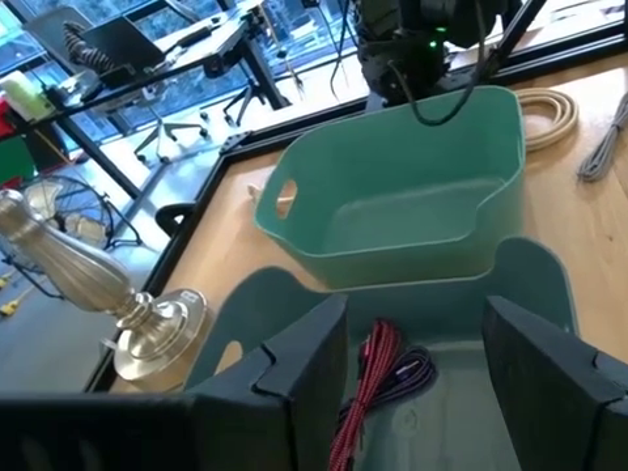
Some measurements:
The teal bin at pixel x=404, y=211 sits 44.7 cm from the gripper's fingertips.
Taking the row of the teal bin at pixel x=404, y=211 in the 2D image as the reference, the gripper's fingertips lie below it.
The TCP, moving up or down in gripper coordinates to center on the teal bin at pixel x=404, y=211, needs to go 9.8 cm down.
